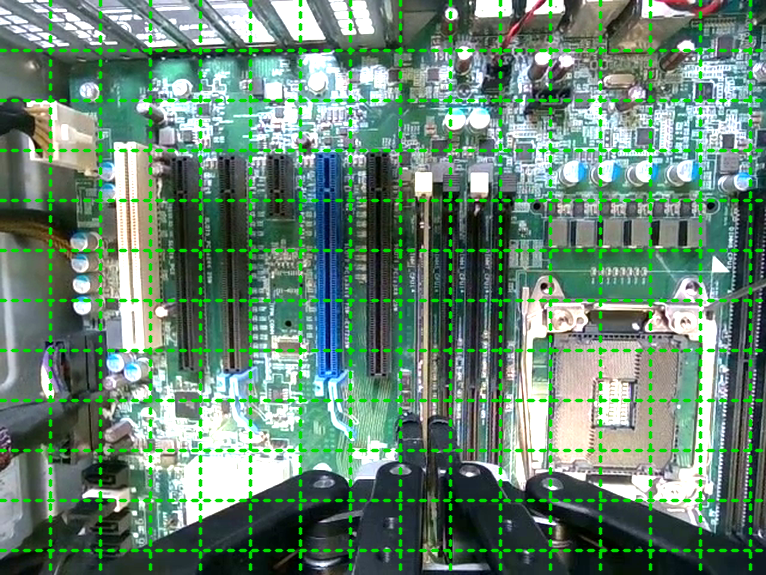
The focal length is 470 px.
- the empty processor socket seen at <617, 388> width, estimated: 4.8 cm
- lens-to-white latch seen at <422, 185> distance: 17.4 cm
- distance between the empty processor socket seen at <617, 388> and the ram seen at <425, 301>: 8.6 cm
